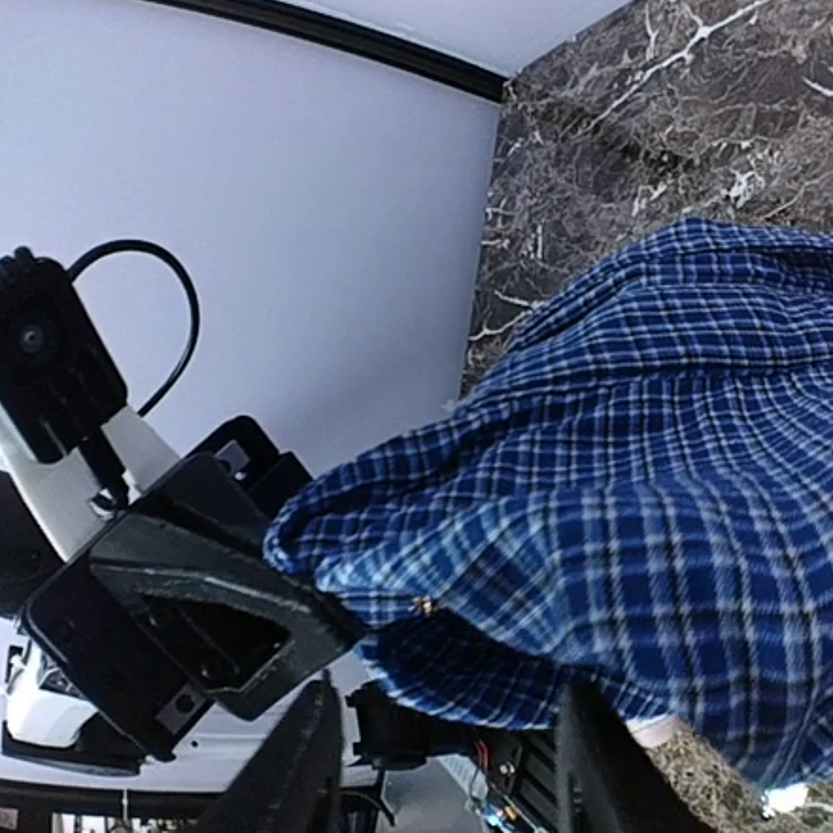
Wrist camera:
(1) How far are you from the cloth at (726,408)? Measure from the fingertips. Use cm.
Solution: 7.1
